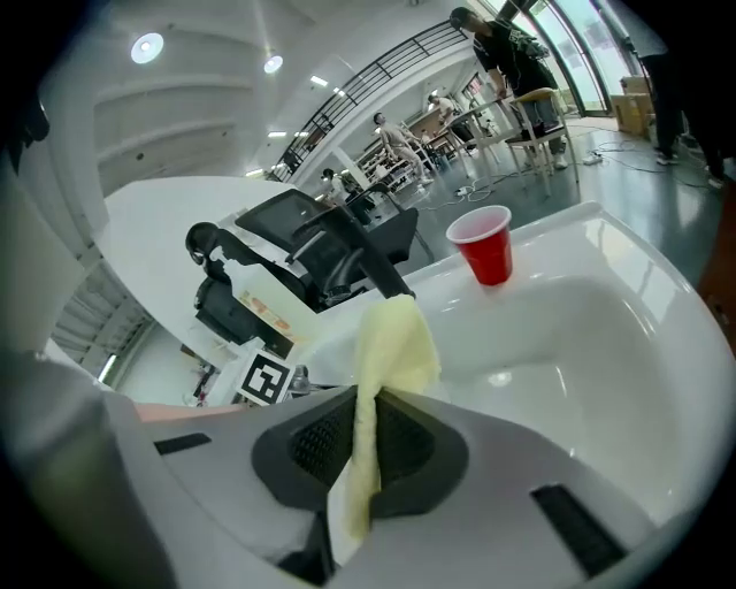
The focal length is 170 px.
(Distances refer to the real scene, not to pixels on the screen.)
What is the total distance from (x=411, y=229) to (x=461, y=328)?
1.777ft

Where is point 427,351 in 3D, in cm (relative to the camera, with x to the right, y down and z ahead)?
(4.3, 3.7, 11.9)

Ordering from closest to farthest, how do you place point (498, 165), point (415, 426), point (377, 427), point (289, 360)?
point (415, 426)
point (377, 427)
point (289, 360)
point (498, 165)

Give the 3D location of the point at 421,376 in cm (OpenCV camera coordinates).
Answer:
(3.9, 5.6, 11.8)

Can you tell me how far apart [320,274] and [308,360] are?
1.707 feet

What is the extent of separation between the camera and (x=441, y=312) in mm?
226

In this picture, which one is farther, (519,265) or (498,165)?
(498,165)

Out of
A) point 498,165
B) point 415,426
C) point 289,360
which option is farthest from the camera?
point 498,165

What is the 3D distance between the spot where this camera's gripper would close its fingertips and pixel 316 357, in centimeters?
28.3

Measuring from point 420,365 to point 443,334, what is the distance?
12.4 centimetres

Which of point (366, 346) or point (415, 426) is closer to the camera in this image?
point (415, 426)

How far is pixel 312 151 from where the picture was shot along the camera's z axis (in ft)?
13.360

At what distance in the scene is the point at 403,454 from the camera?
0.071 meters

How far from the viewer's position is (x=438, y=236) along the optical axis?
140.8 centimetres

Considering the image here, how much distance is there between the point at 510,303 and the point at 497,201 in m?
1.551

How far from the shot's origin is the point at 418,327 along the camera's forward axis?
0.374 feet

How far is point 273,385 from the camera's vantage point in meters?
0.184

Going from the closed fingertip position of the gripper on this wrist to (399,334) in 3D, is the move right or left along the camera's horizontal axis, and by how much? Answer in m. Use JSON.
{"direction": "right", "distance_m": 0.027}

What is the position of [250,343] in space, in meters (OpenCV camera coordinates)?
(-0.671, 0.246, 0.862)

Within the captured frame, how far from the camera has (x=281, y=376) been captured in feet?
0.629

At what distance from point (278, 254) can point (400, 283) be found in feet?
9.491

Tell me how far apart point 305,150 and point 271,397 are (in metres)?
6.674

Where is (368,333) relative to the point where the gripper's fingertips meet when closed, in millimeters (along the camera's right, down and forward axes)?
(7, -32, 3)

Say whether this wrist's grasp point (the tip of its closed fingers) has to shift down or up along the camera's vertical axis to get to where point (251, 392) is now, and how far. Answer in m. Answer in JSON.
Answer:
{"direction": "down", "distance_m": 0.061}

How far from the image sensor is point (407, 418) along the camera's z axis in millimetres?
71

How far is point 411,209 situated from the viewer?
0.829 metres
